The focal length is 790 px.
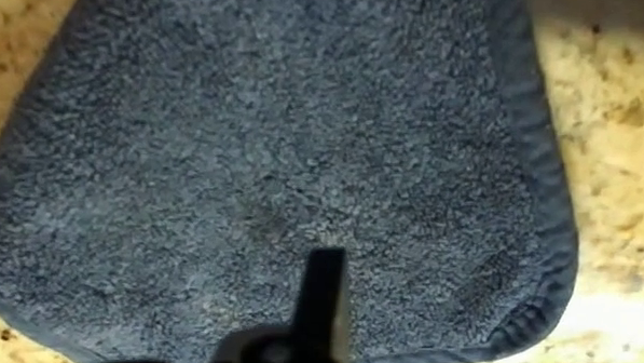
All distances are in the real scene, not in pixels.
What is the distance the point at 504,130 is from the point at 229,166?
3.36 inches

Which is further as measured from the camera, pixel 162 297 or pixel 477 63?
pixel 162 297

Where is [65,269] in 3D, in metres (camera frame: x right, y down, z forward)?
(-0.079, 0.028, 0.257)

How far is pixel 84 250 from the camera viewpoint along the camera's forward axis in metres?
0.26

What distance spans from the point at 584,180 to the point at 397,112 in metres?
0.07

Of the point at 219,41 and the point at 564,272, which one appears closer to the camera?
the point at 219,41

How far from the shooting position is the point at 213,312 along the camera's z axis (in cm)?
29.2

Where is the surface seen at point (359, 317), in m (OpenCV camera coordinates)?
(0.014, 0.049, 0.287)

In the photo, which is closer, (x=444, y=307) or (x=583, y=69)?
(x=583, y=69)

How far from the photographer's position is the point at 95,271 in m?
0.26

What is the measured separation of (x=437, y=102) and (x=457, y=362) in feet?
0.37

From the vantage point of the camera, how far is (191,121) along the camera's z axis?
0.24 meters

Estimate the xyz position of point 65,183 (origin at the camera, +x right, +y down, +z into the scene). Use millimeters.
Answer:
(-73, 1, 238)

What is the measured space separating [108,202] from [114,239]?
0.01 metres

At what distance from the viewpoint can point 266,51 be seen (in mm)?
223

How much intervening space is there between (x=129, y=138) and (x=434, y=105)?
0.288 ft

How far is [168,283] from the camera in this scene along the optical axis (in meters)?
0.28

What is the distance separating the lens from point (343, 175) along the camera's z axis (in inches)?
9.94

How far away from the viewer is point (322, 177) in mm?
254

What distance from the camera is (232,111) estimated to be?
0.24 m

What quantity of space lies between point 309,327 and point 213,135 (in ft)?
0.41
